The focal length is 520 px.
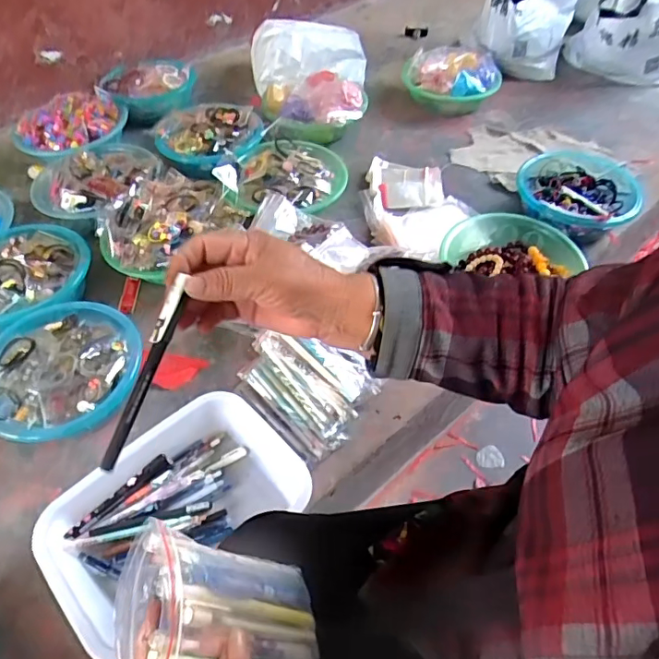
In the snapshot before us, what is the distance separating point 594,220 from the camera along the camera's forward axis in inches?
36.97

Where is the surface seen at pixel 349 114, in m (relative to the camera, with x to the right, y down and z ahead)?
(0.044, -0.479, 1.153)

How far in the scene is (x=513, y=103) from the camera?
4.378 ft

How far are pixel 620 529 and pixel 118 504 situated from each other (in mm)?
588

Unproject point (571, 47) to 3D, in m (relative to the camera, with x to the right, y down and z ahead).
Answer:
(0.685, -0.797, 1.460)

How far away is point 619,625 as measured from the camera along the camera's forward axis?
216 mm

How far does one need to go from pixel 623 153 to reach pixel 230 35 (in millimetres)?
1129

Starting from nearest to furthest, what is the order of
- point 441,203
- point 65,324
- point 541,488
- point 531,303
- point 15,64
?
1. point 541,488
2. point 531,303
3. point 65,324
4. point 441,203
5. point 15,64

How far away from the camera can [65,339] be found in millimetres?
753

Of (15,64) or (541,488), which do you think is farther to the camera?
(15,64)

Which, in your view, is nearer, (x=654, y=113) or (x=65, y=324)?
(x=65, y=324)

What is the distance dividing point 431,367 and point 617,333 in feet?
0.48

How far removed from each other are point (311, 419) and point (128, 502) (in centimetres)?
25.3

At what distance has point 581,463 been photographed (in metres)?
0.27

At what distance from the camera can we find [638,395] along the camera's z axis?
0.28 metres

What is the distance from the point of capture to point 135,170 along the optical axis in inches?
39.69

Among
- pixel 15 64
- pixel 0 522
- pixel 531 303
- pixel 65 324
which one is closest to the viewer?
pixel 531 303

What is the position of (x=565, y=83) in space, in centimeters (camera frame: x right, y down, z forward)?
(65.2, -68.0, 142.7)

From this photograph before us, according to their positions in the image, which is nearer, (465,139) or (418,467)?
(418,467)

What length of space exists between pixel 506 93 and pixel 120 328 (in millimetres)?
1157

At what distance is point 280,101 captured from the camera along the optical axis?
3.803 ft

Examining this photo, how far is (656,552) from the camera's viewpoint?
0.707 feet

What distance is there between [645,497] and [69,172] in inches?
43.15
